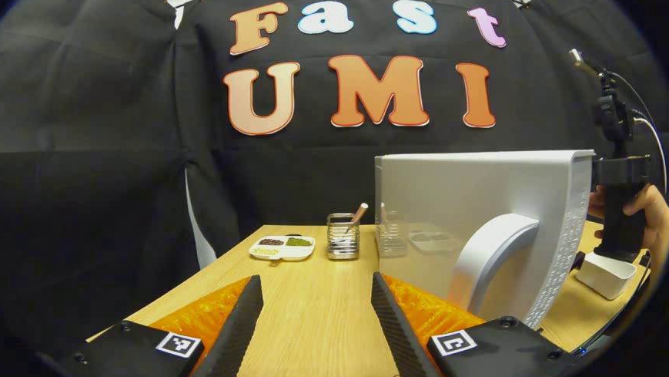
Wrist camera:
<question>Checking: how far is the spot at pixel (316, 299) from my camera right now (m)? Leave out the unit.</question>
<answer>0.382</answer>
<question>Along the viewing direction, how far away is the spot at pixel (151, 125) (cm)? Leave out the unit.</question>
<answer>70.6</answer>
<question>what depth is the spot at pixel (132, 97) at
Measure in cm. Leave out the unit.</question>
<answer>59.9</answer>
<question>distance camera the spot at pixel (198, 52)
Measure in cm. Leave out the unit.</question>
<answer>86.2</answer>
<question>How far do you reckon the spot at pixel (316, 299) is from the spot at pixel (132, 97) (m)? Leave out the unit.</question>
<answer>0.921</answer>
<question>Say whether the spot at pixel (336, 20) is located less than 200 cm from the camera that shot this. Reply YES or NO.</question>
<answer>YES.</answer>
